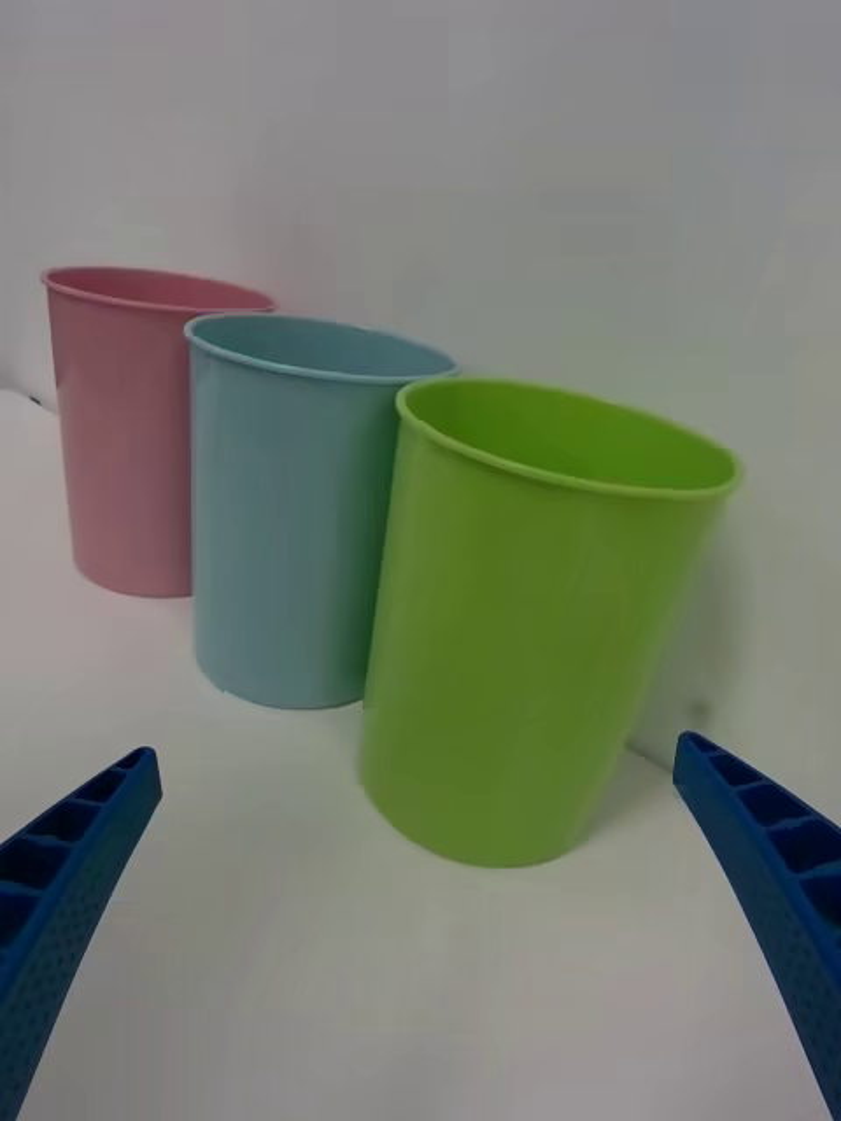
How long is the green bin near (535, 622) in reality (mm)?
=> About 268 millimetres.
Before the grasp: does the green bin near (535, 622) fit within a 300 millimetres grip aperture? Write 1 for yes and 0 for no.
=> 1
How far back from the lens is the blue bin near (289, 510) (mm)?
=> About 384 millimetres.
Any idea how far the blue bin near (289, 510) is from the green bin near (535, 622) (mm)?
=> About 160 millimetres.
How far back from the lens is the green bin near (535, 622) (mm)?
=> About 293 millimetres.
